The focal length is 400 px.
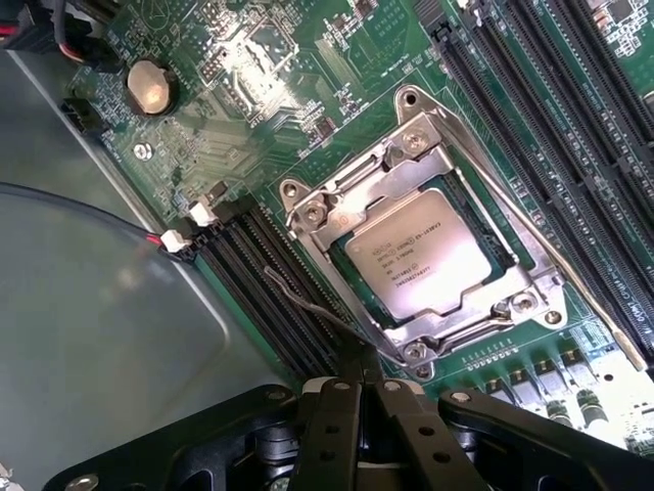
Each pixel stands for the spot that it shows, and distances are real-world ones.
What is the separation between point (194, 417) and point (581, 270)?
0.130 meters

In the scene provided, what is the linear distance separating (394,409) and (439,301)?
0.205 feet

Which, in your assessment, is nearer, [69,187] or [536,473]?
[536,473]

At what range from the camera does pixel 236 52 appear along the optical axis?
15.0 centimetres

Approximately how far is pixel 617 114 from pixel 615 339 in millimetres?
78

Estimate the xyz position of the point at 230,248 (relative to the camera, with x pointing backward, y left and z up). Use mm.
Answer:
(-175, 42, 1)

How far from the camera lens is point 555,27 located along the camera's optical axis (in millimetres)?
116

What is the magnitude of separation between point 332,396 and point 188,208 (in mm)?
113

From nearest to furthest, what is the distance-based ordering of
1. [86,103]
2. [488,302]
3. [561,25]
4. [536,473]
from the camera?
[536,473], [561,25], [488,302], [86,103]

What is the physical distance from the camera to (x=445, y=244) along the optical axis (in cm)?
14.3

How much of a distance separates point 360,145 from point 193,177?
0.246 feet

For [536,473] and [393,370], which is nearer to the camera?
[536,473]

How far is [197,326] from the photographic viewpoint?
6.98 inches

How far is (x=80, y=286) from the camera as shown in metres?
0.144

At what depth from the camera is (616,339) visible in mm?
143

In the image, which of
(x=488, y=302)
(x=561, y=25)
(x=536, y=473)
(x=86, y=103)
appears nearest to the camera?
(x=536, y=473)

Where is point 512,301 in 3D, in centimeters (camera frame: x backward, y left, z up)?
(-14.4, -6.7, -1.8)

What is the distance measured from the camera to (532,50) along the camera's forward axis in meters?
0.119

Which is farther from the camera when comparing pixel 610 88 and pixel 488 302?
pixel 488 302

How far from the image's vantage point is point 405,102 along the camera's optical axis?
0.457ft

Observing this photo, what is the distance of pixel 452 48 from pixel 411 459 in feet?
0.380

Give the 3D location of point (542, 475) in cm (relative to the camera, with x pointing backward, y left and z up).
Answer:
(-8.2, -4.5, -4.7)

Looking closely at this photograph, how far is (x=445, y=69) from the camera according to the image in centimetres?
13.1
